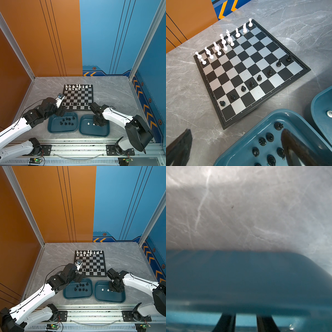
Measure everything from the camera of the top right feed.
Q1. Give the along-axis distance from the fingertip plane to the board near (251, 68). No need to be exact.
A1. About 25 centimetres.

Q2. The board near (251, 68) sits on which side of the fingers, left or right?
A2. Right.

